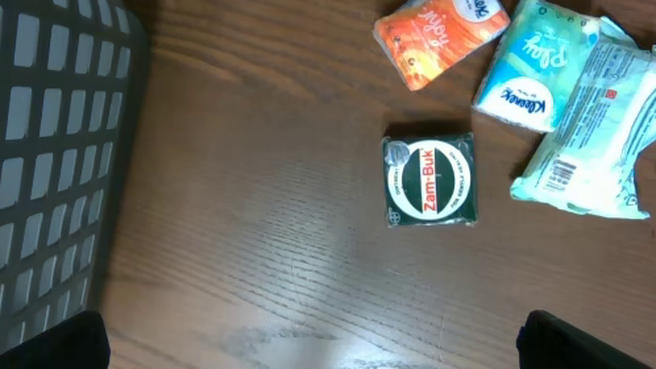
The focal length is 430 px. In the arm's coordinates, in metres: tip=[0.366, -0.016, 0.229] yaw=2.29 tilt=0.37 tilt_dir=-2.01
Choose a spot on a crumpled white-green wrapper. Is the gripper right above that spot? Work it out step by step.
Crumpled white-green wrapper: at (609, 125)
Spot straight below the gripper: (355, 191)
Offset right in the picture: about 0.155 m
Offset up in the picture: about 0.051 m
Picture right, in the arm's axes = (cos(yaw), sin(yaw)) = (cos(2.29), sin(2.29)) = (-0.659, 0.752)
Picture up, in the arm's axes = (-sin(yaw), cos(yaw)) = (-0.752, -0.659)
Move = offset right * picture right + offset up * picture up = 0.155 * (-0.659, 0.752) + 0.051 * (-0.752, -0.659) = (-0.140, 0.083) m
New position = tip + move = (0.366, -0.016) + (-0.140, 0.083) = (0.226, 0.067) m
Distance to move = sqrt((-0.140)^2 + 0.083^2) = 0.163 m
Lined up (within 0.02 m)? 0.163 >= 0.02, so no
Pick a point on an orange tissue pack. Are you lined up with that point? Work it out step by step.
Orange tissue pack: at (440, 24)
Spot straight below the gripper: (355, 191)
Offset right in the picture: about 0.053 m
Offset up in the picture: about 0.114 m
Picture right, in the arm's axes = (cos(yaw), sin(yaw)) = (cos(2.29), sin(2.29)) = (-0.659, 0.752)
Picture up, in the arm's axes = (-sin(yaw), cos(yaw)) = (-0.752, -0.659)
Move = offset right * picture right + offset up * picture up = 0.053 * (-0.659, 0.752) + 0.114 * (-0.752, -0.659) = (-0.121, -0.035) m
New position = tip + move = (0.366, -0.016) + (-0.121, -0.035) = (0.245, -0.051) m
Distance to move = sqrt((-0.121)^2 + (-0.035)^2) = 0.126 m
Lined up (within 0.02 m)? 0.126 >= 0.02, so no
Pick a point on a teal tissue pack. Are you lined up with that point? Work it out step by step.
Teal tissue pack: at (536, 58)
Spot straight below the gripper: (355, 191)
Offset right in the picture: about 0.113 m
Offset up in the picture: about 0.093 m
Picture right, in the arm's axes = (cos(yaw), sin(yaw)) = (cos(2.29), sin(2.29)) = (-0.659, 0.752)
Picture up, in the arm's axes = (-sin(yaw), cos(yaw)) = (-0.752, -0.659)
Move = offset right * picture right + offset up * picture up = 0.113 * (-0.659, 0.752) + 0.093 * (-0.752, -0.659) = (-0.144, 0.024) m
New position = tip + move = (0.366, -0.016) + (-0.144, 0.024) = (0.222, 0.008) m
Distance to move = sqrt((-0.144)^2 + 0.024^2) = 0.146 m
Lined up (within 0.02 m)? 0.146 >= 0.02, so no
